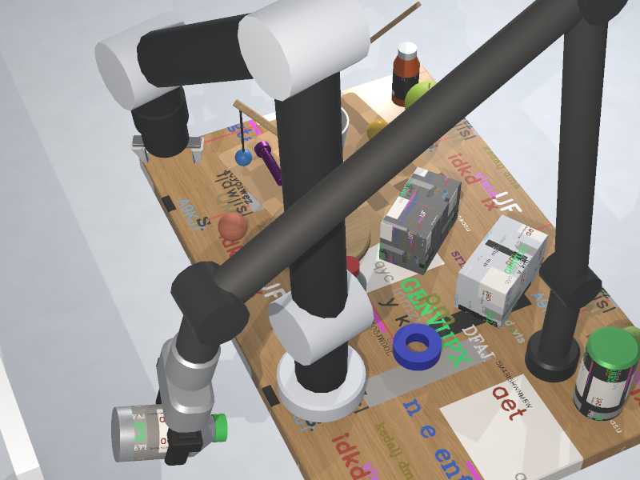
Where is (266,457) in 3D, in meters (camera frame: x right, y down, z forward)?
(-0.104, 0.425, 2.334)

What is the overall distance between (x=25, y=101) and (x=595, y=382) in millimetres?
1964

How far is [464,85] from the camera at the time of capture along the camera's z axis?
1083 millimetres

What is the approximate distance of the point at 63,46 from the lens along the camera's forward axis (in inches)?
124.96

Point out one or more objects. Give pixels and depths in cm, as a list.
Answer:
- box (419, 220): 167.4 cm
- can (606, 373): 146.5 cm

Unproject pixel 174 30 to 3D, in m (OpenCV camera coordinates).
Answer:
(-0.165, -0.236, 1.344)

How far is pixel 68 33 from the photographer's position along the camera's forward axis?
321.2cm

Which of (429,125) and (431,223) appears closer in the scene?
(429,125)

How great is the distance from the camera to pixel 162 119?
1.495 metres

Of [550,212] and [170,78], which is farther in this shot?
[550,212]

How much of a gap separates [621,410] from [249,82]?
174.9 cm

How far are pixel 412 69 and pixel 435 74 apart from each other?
1219mm

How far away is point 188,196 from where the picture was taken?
181.7cm

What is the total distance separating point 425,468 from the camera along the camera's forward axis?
150.0 cm

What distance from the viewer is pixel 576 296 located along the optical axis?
1.450 metres

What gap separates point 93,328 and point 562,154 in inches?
58.86

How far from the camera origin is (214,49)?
1247 mm

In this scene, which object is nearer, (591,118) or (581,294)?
(591,118)
